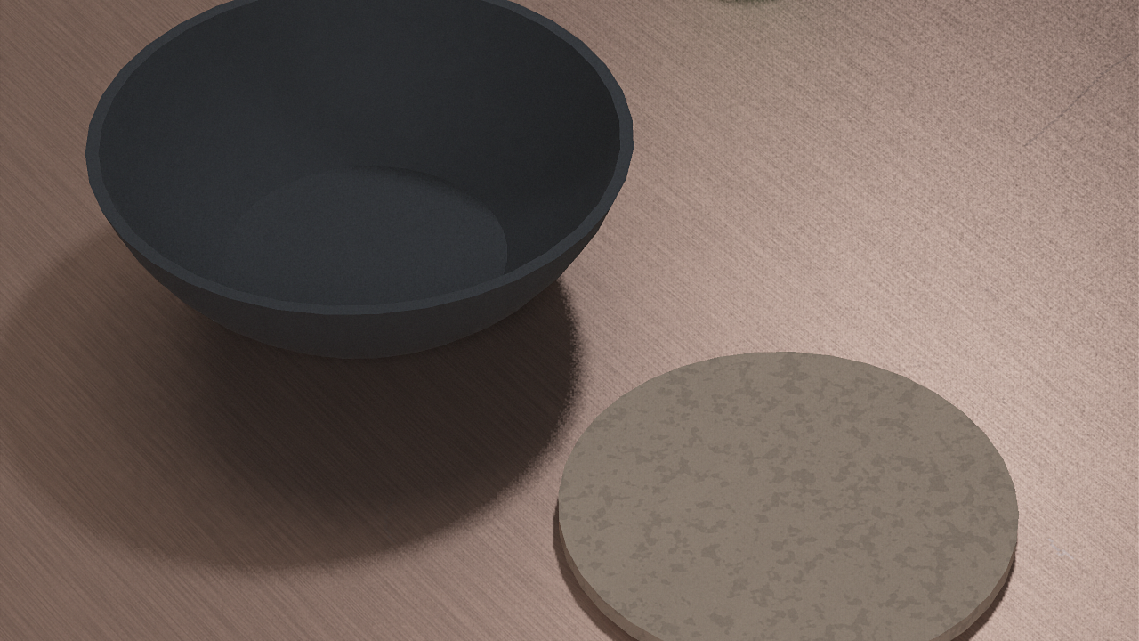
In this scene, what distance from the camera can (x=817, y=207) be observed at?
0.869m

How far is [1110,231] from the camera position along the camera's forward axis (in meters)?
0.862

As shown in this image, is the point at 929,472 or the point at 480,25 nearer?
the point at 929,472

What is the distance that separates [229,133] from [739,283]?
0.413 feet

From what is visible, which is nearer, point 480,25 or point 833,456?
point 833,456

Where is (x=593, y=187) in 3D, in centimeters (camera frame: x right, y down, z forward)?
(0.6, -3.0, 83.4)

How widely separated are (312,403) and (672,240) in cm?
9.9

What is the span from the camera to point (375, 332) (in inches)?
31.02

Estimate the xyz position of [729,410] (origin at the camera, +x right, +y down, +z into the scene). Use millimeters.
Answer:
(35, 20, 809)

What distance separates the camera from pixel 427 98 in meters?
0.875

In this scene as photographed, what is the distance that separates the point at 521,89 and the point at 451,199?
0.101 feet

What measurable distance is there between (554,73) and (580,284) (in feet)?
0.166

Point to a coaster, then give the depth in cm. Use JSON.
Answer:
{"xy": [787, 506], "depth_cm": 78.6}

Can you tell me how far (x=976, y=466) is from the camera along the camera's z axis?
31.31 inches

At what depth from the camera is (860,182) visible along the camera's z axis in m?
0.876

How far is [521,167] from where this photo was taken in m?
0.861

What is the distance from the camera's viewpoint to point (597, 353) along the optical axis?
0.830 meters
